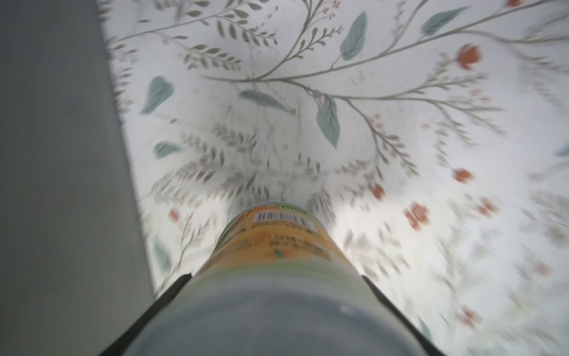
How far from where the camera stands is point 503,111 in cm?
13.4

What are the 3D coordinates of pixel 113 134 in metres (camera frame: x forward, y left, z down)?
(0.150, 0.121, -0.027)

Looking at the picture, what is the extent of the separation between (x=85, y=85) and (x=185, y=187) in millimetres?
96

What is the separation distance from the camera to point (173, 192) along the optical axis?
156 millimetres

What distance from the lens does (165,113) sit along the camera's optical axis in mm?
152

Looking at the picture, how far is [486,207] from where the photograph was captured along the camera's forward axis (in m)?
0.139

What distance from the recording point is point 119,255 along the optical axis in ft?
0.486

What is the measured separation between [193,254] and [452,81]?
0.724ft

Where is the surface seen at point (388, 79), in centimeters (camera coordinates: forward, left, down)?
(13.8, -8.0, -6.1)

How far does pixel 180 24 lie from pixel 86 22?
66 millimetres

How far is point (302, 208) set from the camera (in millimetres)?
147

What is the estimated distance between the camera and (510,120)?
134mm

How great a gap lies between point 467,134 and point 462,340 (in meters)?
0.140

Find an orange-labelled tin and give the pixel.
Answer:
[277, 241]

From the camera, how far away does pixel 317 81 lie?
142 mm
